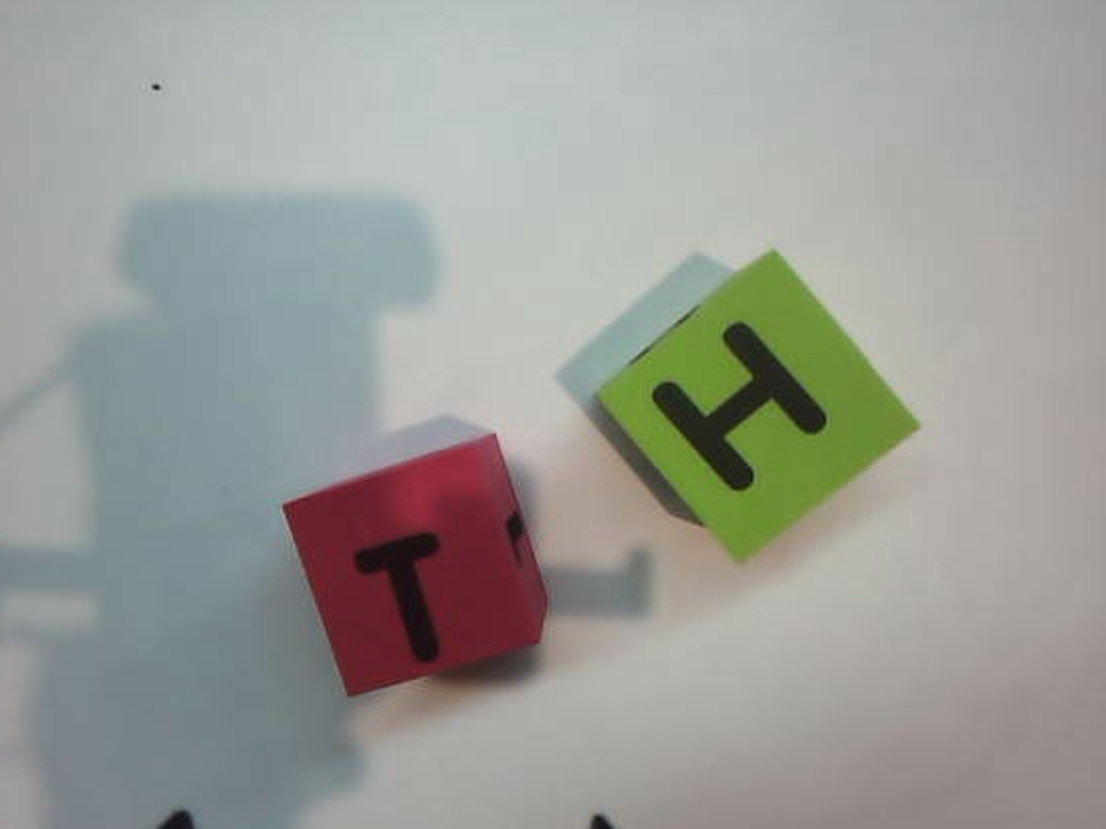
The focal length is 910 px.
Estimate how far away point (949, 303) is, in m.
0.244
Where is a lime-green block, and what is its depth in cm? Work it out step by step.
Location: (753, 402)
Opposite edges: (669, 481), (844, 335)
Apparent span = sqrt((844 - 669)^2 + (481 - 335)^2) = 228 px
True span ≈ 4.9 cm
Depth = focal length * true span / apparent span = 910 * 4.9 / 228 = 19.6 cm
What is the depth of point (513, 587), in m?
0.216
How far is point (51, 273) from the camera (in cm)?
27.2
